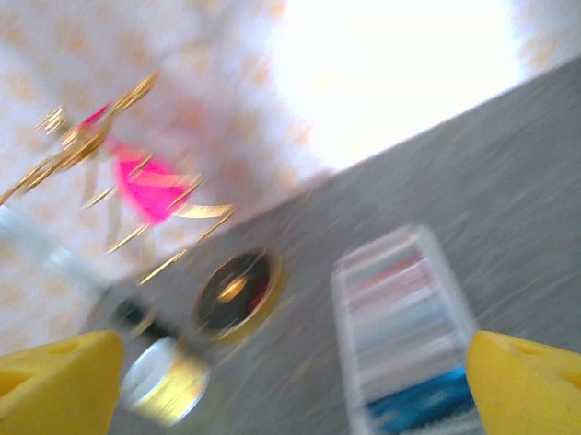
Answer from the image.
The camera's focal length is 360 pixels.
Q: How much distance separates the camera from point (346, 394) (cm)? Tell me briefly.
A: Point (346, 394) appears at a camera distance of 34.4 centimetres.
Q: Camera distance of the card holder at (343, 310) (cm)? Tell me briefly.
A: The distance between the lens and the card holder at (343, 310) is 34.3 centimetres.
Q: Next: depth of point (153, 58) minus depth of point (546, 309). [cm] Tell me briefly.
A: Relative to the camera, point (153, 58) is deeper than point (546, 309) by 25.2 centimetres.
